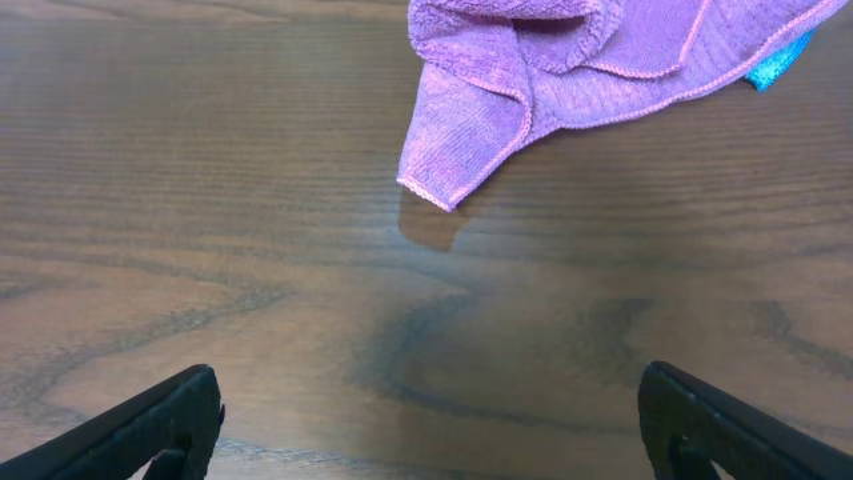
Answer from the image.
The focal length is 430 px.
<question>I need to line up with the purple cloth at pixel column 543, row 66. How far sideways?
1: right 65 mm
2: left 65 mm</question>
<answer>1: right 65 mm</answer>
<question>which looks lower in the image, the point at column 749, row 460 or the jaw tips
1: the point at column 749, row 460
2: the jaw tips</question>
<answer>1: the point at column 749, row 460</answer>
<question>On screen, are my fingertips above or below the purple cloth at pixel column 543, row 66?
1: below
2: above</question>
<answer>1: below</answer>
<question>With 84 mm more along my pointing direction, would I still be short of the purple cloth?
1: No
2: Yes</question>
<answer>2: Yes</answer>
